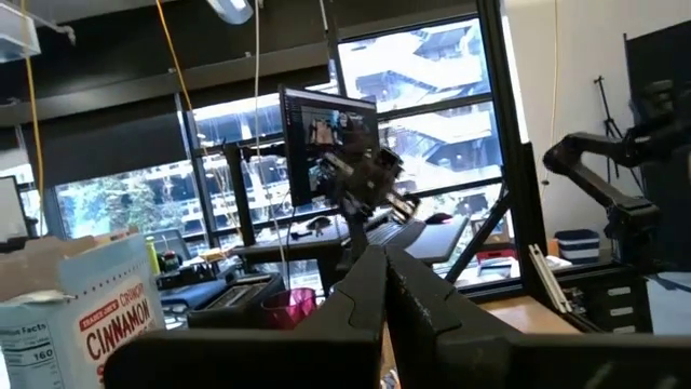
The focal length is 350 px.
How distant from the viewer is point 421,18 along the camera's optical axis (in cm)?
349.1

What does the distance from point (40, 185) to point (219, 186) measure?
5.645ft

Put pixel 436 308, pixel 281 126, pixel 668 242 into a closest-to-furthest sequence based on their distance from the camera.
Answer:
pixel 436 308
pixel 281 126
pixel 668 242

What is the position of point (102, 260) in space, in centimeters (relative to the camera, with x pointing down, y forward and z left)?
(6.3, 34.5, 24.6)

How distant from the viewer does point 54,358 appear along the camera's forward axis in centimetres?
27.6

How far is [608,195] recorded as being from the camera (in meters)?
0.802

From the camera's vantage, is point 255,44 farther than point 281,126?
Yes

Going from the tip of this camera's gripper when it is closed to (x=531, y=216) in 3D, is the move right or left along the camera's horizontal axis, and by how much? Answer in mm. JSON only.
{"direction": "right", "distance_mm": 390}

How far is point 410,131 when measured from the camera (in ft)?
11.943

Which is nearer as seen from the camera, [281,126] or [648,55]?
[281,126]

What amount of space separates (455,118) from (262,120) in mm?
1972

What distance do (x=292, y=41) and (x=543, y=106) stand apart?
249.8cm

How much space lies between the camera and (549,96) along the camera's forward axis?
323.8cm

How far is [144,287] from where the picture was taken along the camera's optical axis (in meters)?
0.417

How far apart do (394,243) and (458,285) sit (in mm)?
323

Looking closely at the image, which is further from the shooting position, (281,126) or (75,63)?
(75,63)

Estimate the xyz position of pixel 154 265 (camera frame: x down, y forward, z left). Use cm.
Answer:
(44.3, 229.3, 127.9)

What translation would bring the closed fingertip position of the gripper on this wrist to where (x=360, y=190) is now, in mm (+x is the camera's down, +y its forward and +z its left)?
(-31, 460, -8)

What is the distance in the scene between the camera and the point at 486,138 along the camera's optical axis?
3.626 meters

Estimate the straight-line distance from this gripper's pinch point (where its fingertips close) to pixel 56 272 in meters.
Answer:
0.310

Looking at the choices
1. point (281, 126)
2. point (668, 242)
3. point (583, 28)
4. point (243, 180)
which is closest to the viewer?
point (281, 126)

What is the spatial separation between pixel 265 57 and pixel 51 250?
3529 mm

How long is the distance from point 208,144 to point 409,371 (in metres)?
3.794

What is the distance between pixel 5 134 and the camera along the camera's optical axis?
3395 mm

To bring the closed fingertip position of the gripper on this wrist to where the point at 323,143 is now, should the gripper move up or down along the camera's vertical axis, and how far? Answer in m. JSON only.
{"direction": "up", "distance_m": 0.208}

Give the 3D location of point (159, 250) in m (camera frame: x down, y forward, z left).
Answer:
(0.363, 2.428, 1.323)

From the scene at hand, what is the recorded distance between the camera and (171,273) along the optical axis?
211.7cm
